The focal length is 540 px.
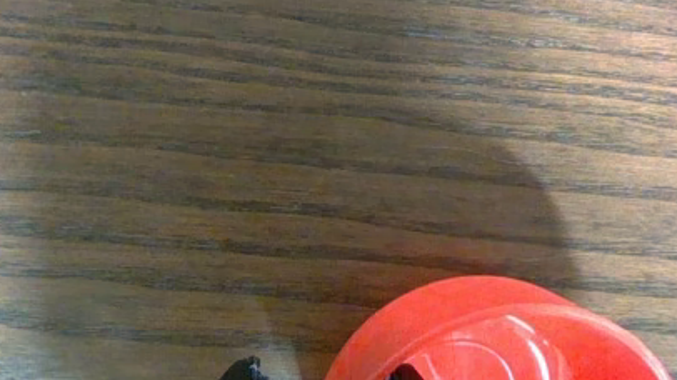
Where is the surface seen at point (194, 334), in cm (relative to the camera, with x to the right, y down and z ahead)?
(-3.1, 3.1, 11.4)

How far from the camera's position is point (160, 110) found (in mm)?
110

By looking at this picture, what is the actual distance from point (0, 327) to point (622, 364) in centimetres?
12.5

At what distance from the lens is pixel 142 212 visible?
0.11m

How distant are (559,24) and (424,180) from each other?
4.6 cm

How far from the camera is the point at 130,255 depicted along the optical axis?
0.11 m

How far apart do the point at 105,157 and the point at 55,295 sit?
1.20 inches

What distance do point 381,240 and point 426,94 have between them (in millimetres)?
33

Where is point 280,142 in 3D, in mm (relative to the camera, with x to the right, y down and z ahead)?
(-12, -10, 114)

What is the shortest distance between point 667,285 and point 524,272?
3.7cm

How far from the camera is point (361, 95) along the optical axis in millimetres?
115

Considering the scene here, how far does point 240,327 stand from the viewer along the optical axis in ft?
0.38

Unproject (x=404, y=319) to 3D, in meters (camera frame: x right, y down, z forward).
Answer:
(0.013, 0.025, 0.106)

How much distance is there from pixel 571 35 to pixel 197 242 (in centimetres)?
9.3

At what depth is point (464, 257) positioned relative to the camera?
12.1cm

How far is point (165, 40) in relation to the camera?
0.11 m

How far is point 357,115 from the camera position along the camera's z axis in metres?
0.12

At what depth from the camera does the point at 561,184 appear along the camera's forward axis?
0.12 m
